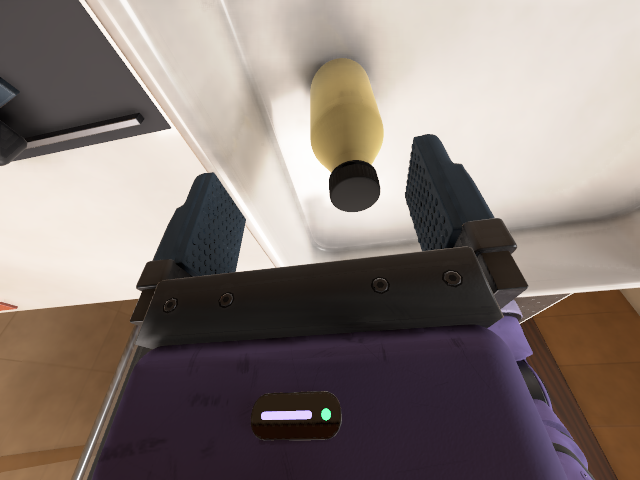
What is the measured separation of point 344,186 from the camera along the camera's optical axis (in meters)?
0.133

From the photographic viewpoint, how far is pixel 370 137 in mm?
150

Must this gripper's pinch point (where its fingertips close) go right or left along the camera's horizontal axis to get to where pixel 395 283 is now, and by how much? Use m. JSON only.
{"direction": "right", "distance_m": 0.022}

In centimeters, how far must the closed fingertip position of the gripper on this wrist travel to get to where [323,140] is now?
4.4

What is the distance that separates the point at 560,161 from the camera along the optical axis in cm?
28.2

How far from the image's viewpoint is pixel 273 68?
198mm

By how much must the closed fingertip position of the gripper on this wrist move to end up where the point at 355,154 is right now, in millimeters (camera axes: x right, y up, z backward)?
(23, 21, -15)

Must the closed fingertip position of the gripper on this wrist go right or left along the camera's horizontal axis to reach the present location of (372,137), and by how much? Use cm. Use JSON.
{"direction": "right", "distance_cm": 3.5}

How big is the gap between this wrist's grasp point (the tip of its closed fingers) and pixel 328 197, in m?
0.195

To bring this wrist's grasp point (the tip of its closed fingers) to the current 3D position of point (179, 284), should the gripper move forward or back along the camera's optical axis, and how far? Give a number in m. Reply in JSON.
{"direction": "back", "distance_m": 0.053}

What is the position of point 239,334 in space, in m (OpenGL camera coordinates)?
(-0.021, -0.024, -0.062)

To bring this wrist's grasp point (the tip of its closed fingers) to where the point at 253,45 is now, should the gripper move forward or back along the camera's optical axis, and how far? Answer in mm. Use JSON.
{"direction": "forward", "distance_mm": 57}

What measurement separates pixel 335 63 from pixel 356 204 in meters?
0.122

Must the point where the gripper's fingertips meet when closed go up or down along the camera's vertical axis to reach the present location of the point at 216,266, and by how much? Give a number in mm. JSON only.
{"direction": "down", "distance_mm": 42}

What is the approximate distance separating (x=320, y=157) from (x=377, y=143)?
38 millimetres

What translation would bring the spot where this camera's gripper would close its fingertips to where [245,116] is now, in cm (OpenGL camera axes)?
(-5.5, 6.6, -5.7)

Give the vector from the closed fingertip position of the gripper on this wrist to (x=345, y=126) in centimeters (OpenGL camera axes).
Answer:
(1.8, 4.0, -1.9)

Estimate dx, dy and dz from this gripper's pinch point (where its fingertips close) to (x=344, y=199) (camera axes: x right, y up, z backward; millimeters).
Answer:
(17, -6, -13)

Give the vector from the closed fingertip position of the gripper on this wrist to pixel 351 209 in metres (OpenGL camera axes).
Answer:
(0.022, -0.011, -0.020)

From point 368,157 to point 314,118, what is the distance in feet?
0.159
